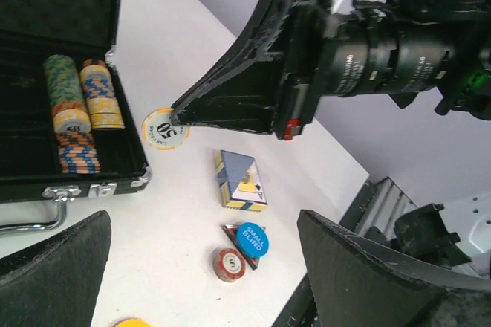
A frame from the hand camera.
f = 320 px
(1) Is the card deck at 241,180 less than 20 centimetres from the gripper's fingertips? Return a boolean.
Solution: False
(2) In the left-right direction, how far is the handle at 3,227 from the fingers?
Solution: 19.2 centimetres left.
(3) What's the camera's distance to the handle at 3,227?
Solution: Roughly 30.0 centimetres.
